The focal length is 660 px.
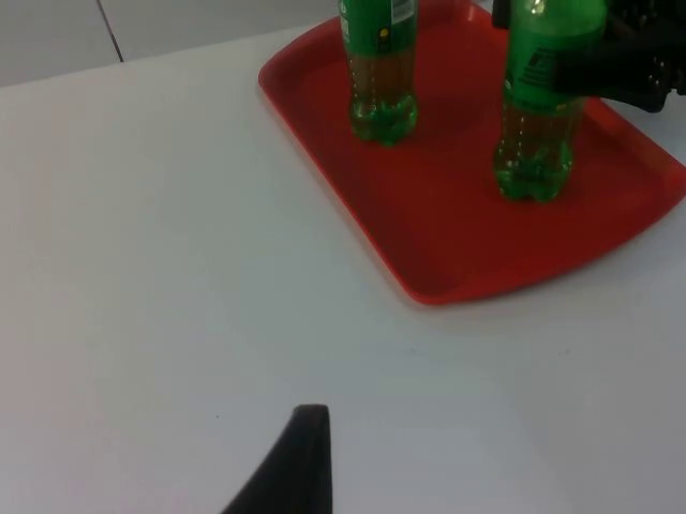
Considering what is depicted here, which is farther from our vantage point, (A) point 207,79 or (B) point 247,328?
(A) point 207,79

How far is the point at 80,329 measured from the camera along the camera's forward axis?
48.8 centimetres

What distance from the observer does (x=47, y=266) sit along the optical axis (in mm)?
529

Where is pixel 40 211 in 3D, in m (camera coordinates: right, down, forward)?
(-0.264, -0.050, 0.569)

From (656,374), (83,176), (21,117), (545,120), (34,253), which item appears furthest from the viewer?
(21,117)

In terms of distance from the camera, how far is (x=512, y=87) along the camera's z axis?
1.533 feet

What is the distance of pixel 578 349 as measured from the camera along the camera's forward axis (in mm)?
450

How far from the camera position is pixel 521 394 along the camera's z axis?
17.00 inches

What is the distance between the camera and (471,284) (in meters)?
0.483

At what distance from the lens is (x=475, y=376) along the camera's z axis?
44.2 cm

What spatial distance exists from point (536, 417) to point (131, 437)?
26.2 cm

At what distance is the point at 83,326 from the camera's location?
19.28 inches

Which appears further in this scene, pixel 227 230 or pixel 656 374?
pixel 227 230

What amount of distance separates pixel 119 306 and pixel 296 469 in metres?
0.438

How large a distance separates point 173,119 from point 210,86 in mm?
59

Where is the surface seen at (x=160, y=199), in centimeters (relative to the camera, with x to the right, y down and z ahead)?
(-16.2, -6.0, 56.9)

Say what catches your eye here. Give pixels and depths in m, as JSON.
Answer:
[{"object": "tray", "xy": [450, 246], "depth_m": 0.512}]
